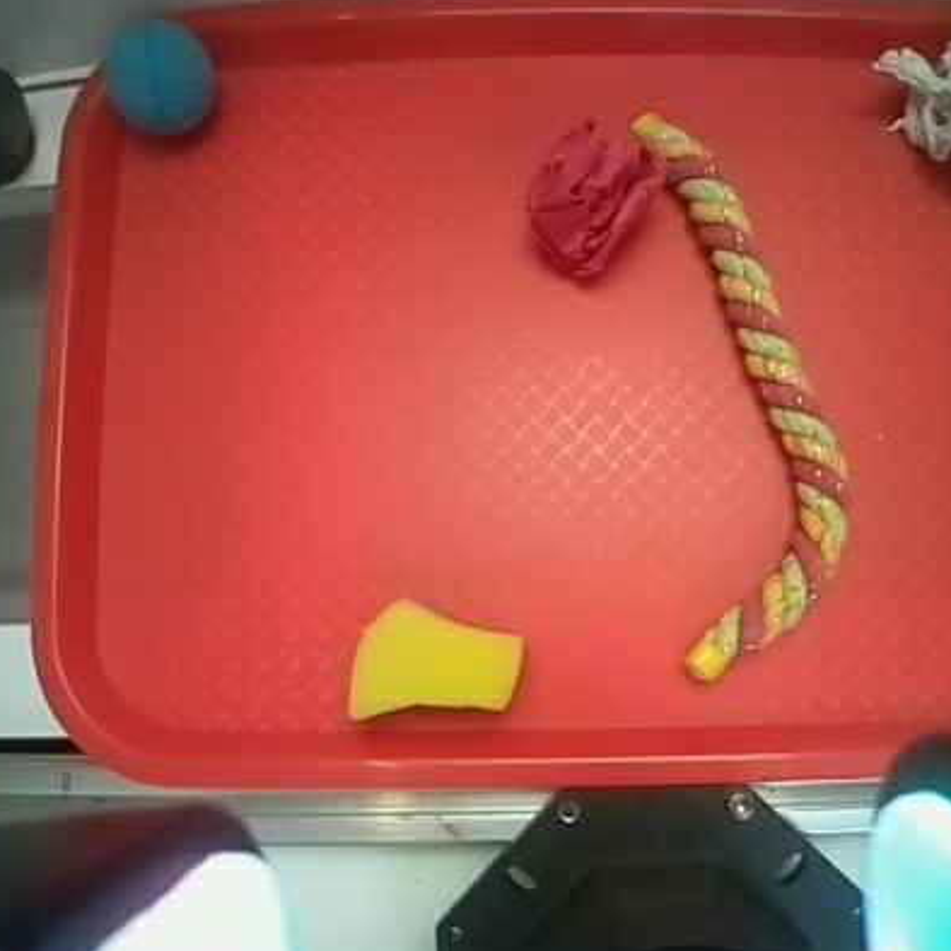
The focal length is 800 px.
Please tell me how long the yellow sponge is. Answer in centimeters. Answer: 6.0 centimetres
Tell me how wide the yellow sponge is. Answer in centimeters. Answer: 3.4 centimetres
What's the minimum gripper opening that fits around the red paper ball, in centimeters? Answer: 4.0 centimetres
